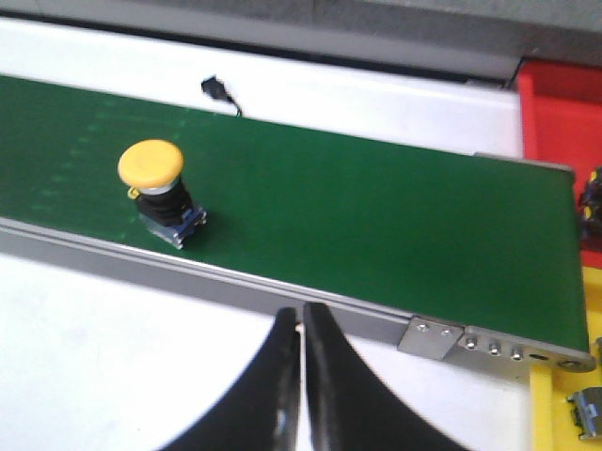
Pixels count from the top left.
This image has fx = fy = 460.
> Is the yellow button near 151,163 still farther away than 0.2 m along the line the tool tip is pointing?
Nope.
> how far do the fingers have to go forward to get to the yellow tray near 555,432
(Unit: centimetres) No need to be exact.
Looks like 15 cm.
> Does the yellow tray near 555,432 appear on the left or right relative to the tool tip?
Right, no doubt.
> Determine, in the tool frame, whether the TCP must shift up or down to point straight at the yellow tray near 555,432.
The gripper should go down.
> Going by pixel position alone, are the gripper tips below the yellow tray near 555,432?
Nope.
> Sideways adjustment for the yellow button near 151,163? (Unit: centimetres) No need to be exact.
Roughly 9 cm to the left.
